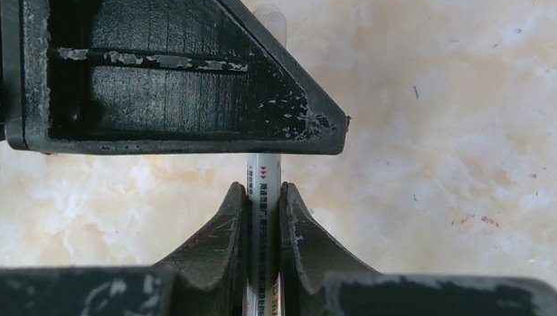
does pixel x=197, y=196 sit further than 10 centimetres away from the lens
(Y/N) Y
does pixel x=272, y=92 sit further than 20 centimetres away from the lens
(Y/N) N
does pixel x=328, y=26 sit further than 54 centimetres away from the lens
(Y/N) N
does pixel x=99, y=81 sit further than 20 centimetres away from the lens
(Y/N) N
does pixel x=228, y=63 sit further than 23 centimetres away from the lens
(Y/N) N
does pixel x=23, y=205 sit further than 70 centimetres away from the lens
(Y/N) N
